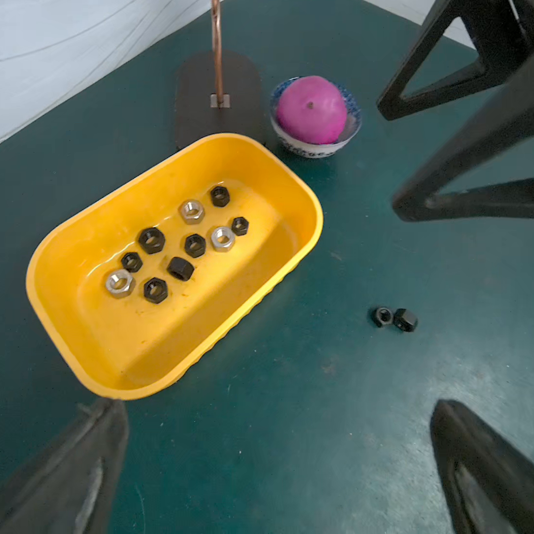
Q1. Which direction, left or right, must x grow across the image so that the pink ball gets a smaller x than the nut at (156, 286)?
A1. left

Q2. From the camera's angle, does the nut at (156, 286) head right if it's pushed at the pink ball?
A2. yes

